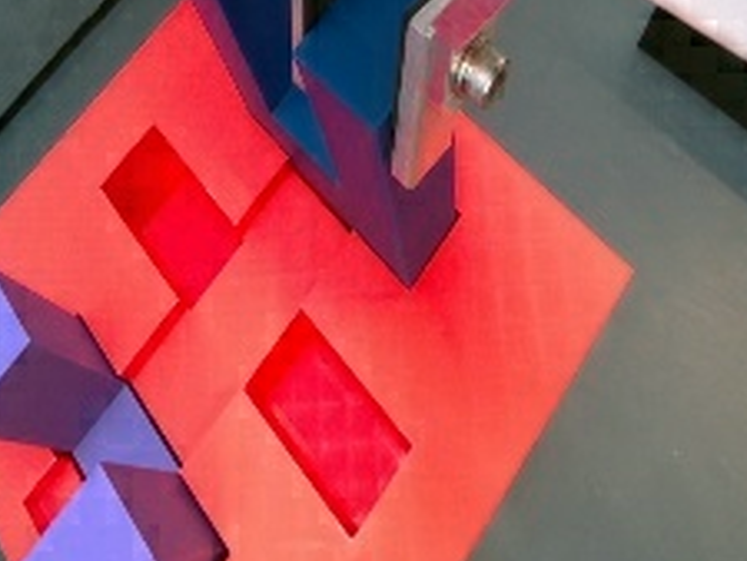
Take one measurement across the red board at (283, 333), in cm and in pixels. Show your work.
Real size ≈ 22.9 cm
Edges: (65, 141), (490, 516)
Size in pixels = √((490 − 65)² + (516 − 141)²) = 567 px
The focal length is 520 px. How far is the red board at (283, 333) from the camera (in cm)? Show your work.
Distance = focal length × real size ÷ size in pixels = 520 × 22.9 ÷ 567 = 21.0 cm
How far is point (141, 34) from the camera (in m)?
0.34
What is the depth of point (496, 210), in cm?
22.1
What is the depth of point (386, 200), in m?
0.17
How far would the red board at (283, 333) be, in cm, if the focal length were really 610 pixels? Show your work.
Distance = focal length × real size ÷ size in pixels = 610 × 22.9 ÷ 567 = 24.6 cm
